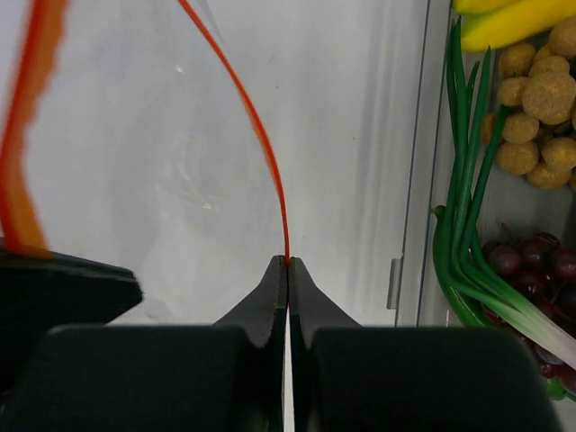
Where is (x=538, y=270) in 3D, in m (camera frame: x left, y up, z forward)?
(-0.166, -0.034, 0.234)

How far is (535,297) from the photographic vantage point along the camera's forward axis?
0.752 ft

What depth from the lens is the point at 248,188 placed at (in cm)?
37.1

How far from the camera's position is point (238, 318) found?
0.275ft

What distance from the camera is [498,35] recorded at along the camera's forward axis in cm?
24.5

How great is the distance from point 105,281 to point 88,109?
1.251 ft

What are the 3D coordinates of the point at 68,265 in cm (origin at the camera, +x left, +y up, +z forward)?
(8.6, -1.8, 13.4)

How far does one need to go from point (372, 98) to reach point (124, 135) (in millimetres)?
291

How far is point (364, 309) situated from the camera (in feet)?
1.09

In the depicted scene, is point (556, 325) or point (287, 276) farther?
point (556, 325)

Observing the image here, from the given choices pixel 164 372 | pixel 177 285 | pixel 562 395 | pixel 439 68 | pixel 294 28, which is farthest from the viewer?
pixel 177 285

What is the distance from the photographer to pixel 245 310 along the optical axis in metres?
0.09

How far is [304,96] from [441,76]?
0.13m

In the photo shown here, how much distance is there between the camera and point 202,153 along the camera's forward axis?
1.276 ft

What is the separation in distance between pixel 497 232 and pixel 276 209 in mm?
200

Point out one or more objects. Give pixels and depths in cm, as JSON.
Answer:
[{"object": "thin red strip", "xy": [260, 135], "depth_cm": 36.7}]

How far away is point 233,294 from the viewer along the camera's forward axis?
377 millimetres

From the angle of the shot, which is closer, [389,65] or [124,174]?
[389,65]
